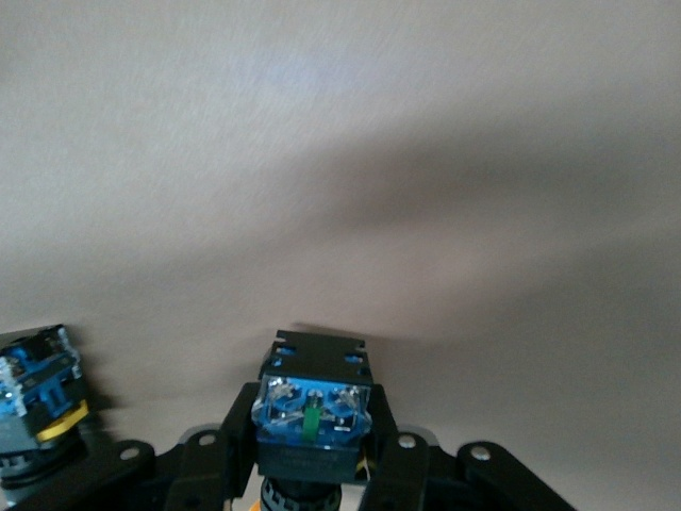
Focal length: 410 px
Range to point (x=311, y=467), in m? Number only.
0.121
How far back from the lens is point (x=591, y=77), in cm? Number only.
12.4
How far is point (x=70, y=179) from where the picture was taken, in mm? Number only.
153
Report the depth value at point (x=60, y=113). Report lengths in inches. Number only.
5.7
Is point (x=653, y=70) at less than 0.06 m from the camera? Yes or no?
no
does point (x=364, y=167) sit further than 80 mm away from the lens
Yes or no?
yes
